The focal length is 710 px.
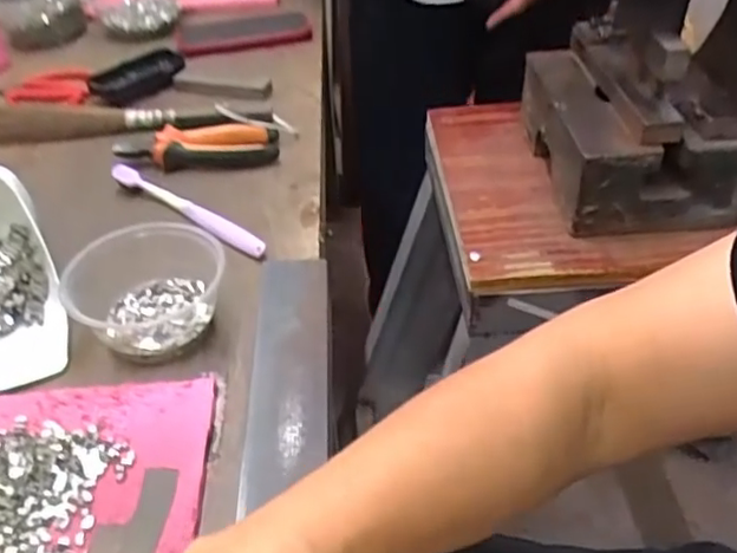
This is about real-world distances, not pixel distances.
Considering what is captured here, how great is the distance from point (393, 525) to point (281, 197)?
37.3 centimetres

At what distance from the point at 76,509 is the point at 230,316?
170 millimetres

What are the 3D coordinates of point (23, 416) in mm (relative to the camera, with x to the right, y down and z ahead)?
(-210, 85, 425)

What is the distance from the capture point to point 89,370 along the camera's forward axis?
0.47m

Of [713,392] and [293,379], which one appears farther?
[293,379]

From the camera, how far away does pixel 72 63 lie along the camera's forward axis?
0.93 m

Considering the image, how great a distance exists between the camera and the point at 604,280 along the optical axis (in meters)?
0.59

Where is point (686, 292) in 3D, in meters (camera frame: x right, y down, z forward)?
(0.140, 0.007, 0.321)

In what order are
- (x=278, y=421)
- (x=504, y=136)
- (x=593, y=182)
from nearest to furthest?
(x=278, y=421) < (x=593, y=182) < (x=504, y=136)

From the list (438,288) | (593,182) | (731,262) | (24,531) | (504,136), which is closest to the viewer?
(731,262)

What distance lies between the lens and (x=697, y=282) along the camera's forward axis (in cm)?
31.9

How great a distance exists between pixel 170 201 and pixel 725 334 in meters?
0.45

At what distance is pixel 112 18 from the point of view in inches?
35.18

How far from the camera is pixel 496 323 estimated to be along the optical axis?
2.004 feet

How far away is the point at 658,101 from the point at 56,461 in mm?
568

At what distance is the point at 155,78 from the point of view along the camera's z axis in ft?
2.58

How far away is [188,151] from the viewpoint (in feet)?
2.15

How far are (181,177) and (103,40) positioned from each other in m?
0.39

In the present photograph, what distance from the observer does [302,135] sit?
705 mm

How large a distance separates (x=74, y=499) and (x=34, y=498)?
2.1cm

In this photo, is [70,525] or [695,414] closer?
[695,414]

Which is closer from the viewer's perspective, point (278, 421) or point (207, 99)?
point (278, 421)

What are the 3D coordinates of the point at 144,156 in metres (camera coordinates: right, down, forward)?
(-0.210, -0.113, 0.662)
